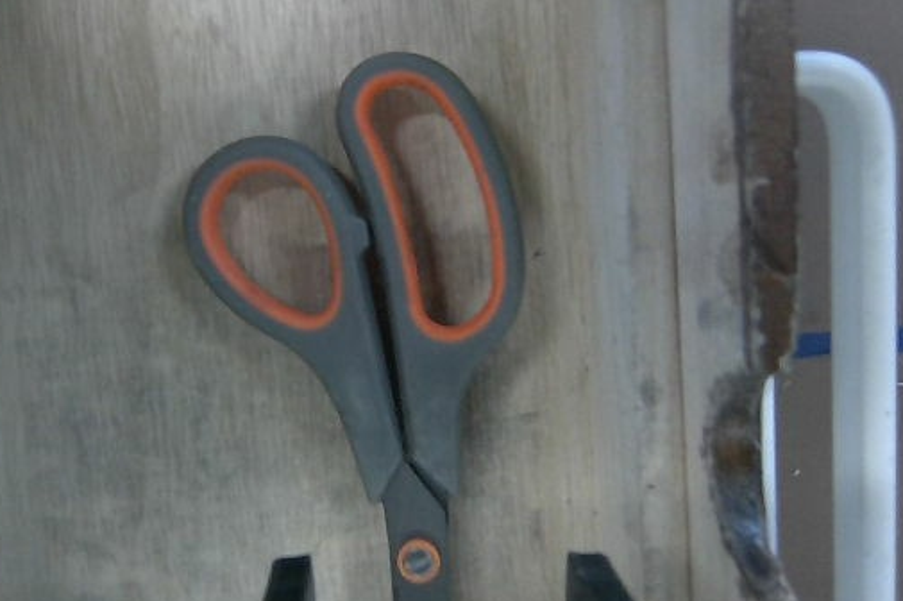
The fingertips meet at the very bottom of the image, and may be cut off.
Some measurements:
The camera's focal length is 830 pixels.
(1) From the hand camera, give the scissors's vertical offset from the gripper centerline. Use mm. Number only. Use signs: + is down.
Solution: -30
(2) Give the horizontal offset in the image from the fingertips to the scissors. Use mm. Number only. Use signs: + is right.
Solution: -8
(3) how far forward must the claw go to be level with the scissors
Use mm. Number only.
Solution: 50
